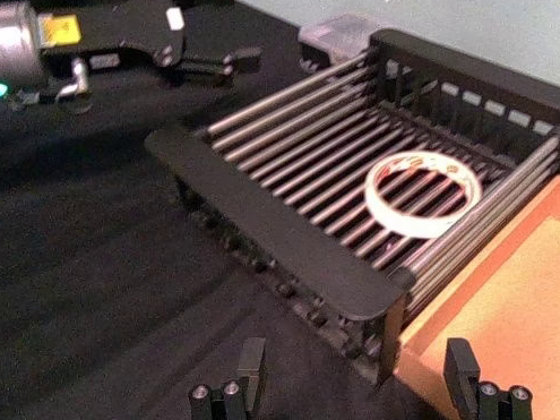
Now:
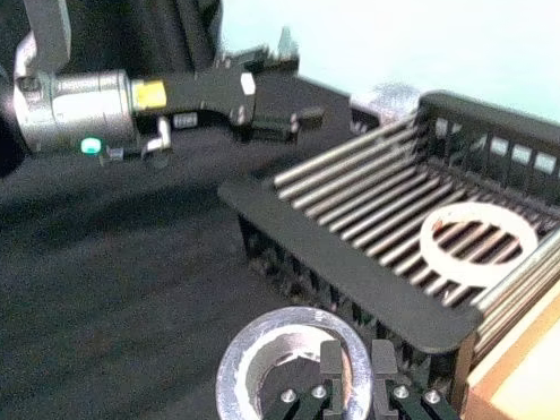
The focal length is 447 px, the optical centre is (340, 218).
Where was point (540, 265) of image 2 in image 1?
[479, 220]
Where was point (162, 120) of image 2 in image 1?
[76, 61]
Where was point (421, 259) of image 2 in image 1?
[363, 211]
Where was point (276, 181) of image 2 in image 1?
[211, 129]
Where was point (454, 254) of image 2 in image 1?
[396, 206]
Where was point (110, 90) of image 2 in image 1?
[9, 26]
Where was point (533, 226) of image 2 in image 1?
[478, 177]
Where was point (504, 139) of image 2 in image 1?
[453, 85]
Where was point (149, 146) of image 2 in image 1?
[63, 90]
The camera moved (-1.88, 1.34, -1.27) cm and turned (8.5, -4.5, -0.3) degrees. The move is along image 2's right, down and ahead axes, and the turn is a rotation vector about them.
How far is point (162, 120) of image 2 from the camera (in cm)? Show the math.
In image 1: (76, 61)
Lens distortion: small
Without the rotation = (76, 61) rotated by (-8.5, 4.5, 0.3) degrees = (131, 136)
Parallax in x = 131 - 162 = -31 px
Pixels from centre = 131 - 340 = -209 px
Depth = (focal length * move right - pixels from centre * move ahead) / parallax = (447 * (-1.88) - (-209) * (-1.27)) / (-31) = (-840.36 - 265.43) / (-31) = -1105.79 / (-31) = 35.7 cm
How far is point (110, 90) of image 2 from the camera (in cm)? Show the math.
In image 1: (9, 26)
Lens distortion: small
Without the rotation = (9, 26) rotated by (-8.5, 4.5, 0.3) degrees = (75, 106)
Parallax in x = 75 - 110 = -35 px
Pixels from centre = 75 - 340 = -265 px
Depth = (focal length * move right - pixels from centre * move ahead) / parallax = (447 * (-1.88) - (-265) * (-1.27)) / (-35) = (-840.36 - 336.55) / (-35) = -1176.91 / (-35) = 33.6 cm
